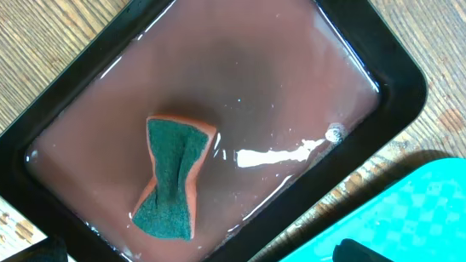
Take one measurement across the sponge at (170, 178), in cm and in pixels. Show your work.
True size ≈ 9.5 cm
Edge pixels: (159, 237), (183, 118)
Size in the image = sqrt((183 - 159)^2 + (237 - 118)^2) = 121 px
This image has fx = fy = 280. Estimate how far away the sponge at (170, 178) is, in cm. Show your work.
Depth = focal length * true size / size in the image = 280 * 9.5 / 121 = 22.0 cm
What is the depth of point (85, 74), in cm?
20.3
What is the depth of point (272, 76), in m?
0.22
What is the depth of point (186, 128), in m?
0.20
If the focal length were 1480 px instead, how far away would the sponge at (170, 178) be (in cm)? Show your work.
Depth = focal length * true size / size in the image = 1480 * 9.5 / 121 = 116.2 cm
